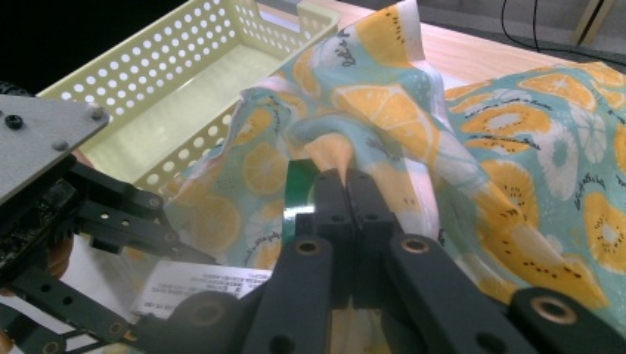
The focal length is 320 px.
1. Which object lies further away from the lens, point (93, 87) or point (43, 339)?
Point (93, 87)
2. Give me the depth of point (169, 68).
About 40.6 cm
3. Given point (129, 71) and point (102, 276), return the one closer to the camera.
Point (102, 276)
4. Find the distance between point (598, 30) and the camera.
About 115.6 cm
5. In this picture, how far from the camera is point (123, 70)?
About 37.2 cm
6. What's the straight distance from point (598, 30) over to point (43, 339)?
About 164.9 cm
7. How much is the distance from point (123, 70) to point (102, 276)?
About 23.3 cm
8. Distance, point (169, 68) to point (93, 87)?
About 8.8 cm
